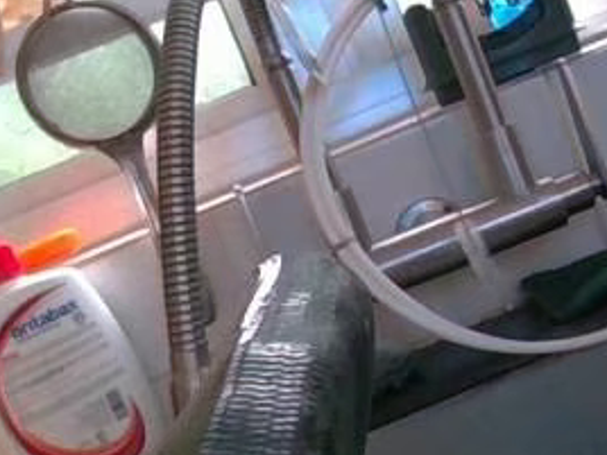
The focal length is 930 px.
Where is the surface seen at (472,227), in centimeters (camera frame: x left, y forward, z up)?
(-8.9, 46.0, 0.0)

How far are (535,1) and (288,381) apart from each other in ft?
1.571

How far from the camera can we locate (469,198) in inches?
19.81

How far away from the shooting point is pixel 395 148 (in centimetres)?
51.5

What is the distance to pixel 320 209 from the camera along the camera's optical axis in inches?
18.38

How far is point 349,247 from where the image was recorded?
45.9 centimetres

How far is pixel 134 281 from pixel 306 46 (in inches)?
6.59

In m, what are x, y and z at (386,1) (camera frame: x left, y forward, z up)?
(-0.047, 0.499, 0.126)

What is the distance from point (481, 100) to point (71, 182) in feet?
0.922

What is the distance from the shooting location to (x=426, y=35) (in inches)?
19.47

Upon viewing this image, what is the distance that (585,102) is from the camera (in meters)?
0.497

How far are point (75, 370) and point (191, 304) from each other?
17.1 centimetres

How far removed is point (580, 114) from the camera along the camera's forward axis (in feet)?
1.606

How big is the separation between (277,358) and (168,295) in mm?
266

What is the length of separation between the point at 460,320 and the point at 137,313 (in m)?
0.185

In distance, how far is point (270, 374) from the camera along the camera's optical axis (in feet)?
0.236

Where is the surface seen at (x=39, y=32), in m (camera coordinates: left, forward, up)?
(0.143, 0.520, 0.107)

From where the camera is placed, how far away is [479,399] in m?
0.455
